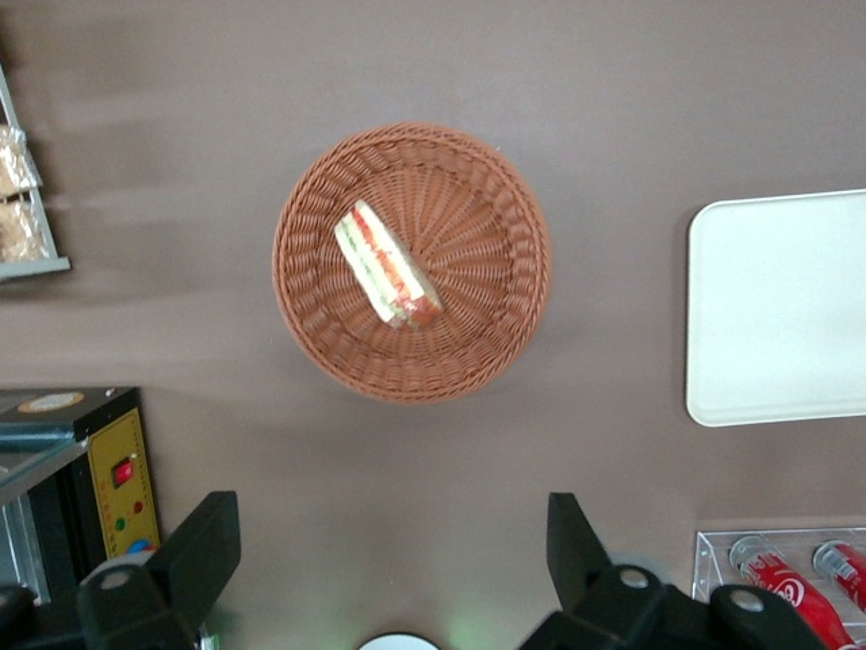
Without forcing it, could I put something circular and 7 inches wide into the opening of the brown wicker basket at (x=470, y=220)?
Yes
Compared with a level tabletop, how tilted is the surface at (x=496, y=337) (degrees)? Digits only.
55
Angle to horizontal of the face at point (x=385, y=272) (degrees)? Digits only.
38
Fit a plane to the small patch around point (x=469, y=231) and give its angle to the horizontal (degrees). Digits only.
2
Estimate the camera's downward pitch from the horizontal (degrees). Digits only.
78
